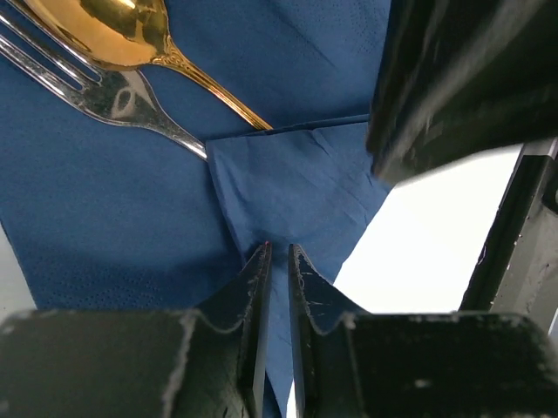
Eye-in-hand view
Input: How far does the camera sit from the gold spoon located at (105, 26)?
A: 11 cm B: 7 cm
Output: A
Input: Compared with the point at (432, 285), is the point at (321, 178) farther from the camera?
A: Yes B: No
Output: B
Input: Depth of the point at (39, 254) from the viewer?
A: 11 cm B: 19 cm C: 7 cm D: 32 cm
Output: A
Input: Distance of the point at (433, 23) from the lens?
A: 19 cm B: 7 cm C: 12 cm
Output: B
